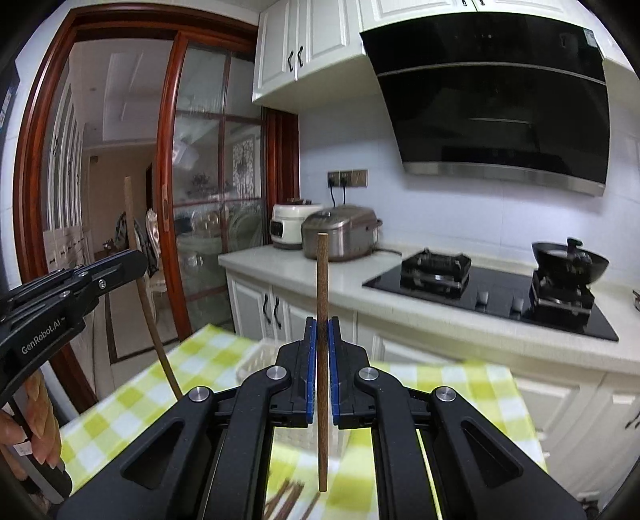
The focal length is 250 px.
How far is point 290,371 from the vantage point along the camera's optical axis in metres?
0.079

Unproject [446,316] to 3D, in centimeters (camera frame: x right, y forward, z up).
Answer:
(28.3, 50.4, -11.8)

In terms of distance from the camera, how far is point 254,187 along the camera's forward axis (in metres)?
1.449

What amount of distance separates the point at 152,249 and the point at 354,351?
322.8cm

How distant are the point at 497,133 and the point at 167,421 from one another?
1.001 m

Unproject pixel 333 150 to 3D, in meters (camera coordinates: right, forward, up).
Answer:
(0.068, 1.287, 0.642)

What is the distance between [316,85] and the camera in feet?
3.141

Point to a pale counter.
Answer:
(303, 272)

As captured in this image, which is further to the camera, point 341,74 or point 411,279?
point 341,74

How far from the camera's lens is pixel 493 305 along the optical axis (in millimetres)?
518

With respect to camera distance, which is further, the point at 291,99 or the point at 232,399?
the point at 291,99

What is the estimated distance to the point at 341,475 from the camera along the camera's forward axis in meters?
0.249

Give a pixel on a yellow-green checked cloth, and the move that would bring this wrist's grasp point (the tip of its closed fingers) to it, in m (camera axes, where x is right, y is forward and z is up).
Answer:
(192,360), offset (-0.310, 0.371, -0.191)

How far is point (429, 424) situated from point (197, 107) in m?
1.494

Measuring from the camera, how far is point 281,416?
64 mm

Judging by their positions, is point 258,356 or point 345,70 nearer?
point 258,356

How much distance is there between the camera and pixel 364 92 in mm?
1009

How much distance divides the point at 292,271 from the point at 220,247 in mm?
658

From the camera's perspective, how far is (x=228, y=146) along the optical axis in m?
1.235
